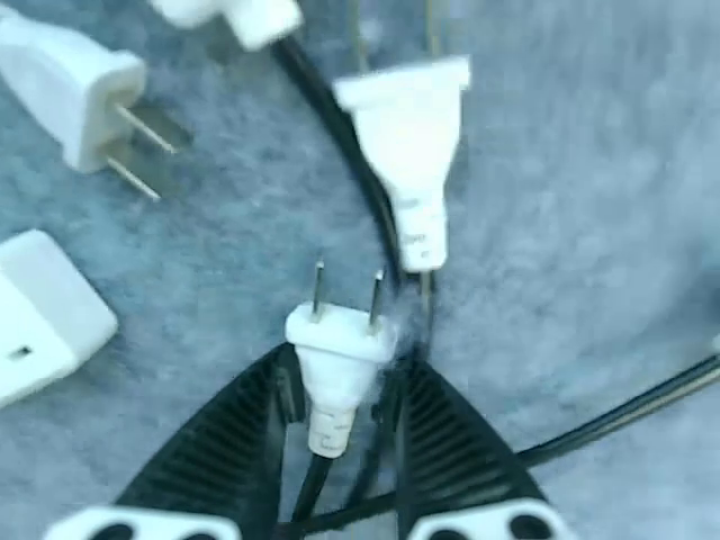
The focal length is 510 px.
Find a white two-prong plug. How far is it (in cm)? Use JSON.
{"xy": [343, 343], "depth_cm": 10.8}
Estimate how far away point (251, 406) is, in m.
0.101
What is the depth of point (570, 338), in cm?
12.0
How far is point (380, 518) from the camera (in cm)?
14.6
